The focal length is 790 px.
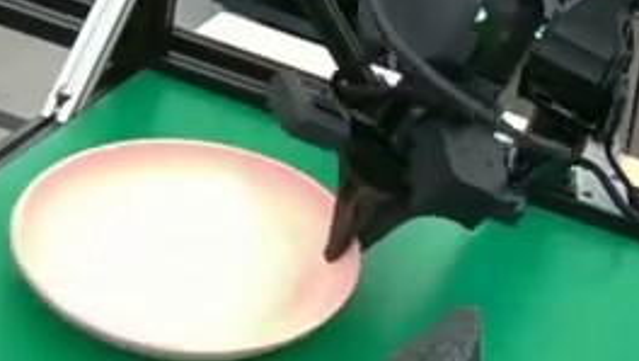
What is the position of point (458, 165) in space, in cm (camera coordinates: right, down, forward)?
(7.3, -0.8, 40.7)

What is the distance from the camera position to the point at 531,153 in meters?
0.629

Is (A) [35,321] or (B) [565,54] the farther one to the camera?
(B) [565,54]

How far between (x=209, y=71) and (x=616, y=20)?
12.83 inches

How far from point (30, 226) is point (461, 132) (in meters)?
0.233

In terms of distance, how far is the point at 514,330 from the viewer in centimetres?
49.6

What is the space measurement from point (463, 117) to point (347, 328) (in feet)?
0.467

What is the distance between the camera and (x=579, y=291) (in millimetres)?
544

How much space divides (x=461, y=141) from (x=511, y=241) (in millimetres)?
192

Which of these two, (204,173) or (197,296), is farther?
(204,173)

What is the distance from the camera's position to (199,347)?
15.83 inches

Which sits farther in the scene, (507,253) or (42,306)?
(507,253)

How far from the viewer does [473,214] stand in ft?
1.387

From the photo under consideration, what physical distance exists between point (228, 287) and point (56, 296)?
0.092 meters

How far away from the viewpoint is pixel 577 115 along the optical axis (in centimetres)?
62.0

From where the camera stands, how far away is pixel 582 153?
62.9cm

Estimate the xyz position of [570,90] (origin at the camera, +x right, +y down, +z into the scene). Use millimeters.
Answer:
(201, -73, 607)

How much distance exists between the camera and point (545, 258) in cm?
57.3

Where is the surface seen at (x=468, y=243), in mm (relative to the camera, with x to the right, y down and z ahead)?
(109, 46, 566)

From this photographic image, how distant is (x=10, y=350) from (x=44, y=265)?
0.051 metres

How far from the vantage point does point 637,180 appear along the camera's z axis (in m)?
0.728
